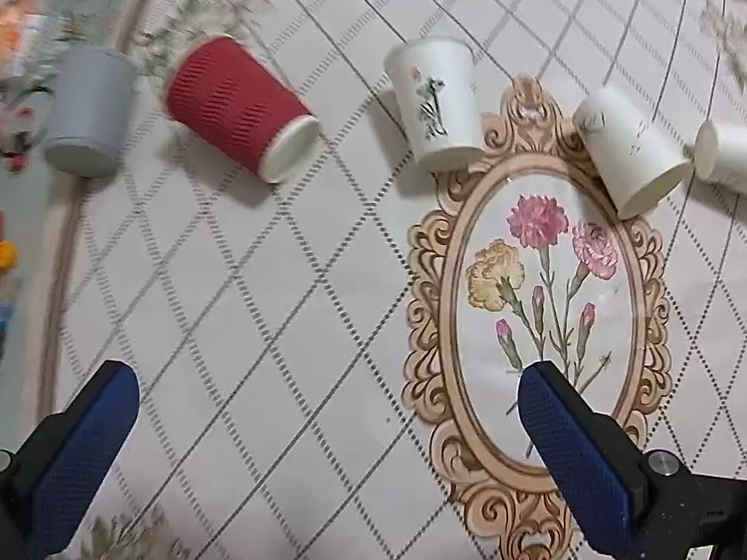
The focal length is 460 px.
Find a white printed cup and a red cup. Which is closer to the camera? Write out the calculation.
White printed cup: pixel (642, 164), depth ≈ 26.9 cm
Red cup: pixel (218, 90), depth ≈ 32.7 cm
Depths: 26.9 < 32.7
Closer: white printed cup
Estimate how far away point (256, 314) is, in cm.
34.4
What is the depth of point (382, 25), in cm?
41.5
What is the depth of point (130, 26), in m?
0.48
